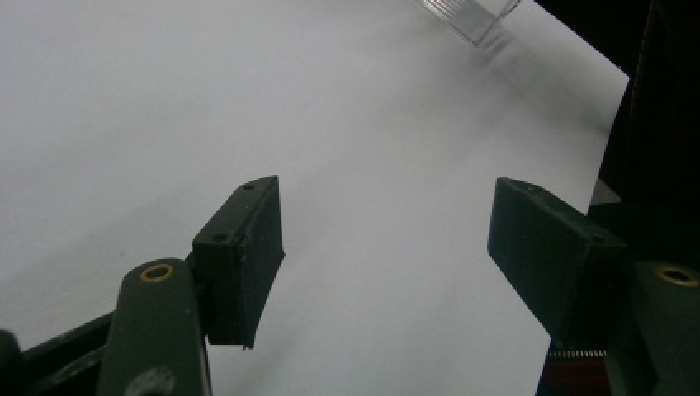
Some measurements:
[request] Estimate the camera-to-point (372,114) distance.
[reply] 244 mm.
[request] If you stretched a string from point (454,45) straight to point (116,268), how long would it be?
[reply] 326 mm.
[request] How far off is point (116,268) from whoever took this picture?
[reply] 141 mm.
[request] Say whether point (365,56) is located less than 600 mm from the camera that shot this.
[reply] Yes.
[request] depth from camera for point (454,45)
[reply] 339 mm.
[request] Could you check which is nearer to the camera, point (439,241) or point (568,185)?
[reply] Point (439,241).
